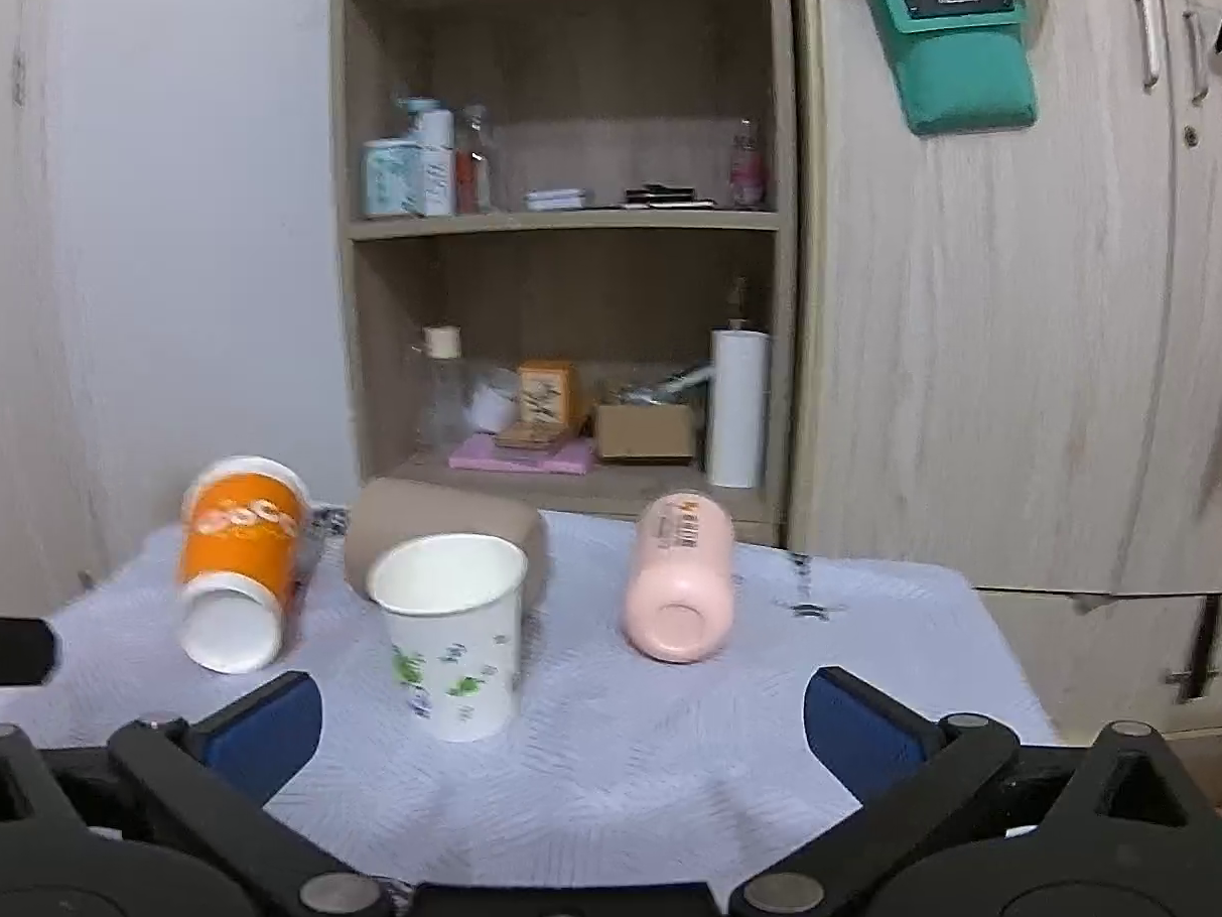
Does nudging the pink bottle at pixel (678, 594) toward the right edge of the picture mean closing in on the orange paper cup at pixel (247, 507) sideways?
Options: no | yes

no

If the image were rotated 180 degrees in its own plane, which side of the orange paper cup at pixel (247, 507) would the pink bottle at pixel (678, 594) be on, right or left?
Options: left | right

left

